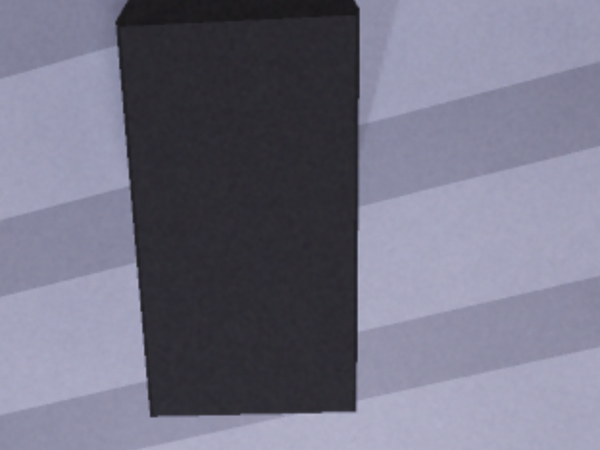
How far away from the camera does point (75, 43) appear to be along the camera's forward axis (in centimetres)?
24.9

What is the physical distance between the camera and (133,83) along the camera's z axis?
0.182 meters

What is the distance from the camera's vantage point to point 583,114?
0.262m

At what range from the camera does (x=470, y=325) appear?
283 mm

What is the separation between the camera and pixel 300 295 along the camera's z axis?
200mm

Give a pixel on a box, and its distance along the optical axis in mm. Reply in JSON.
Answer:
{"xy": [245, 183], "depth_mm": 190}

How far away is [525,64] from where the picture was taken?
25.7 centimetres
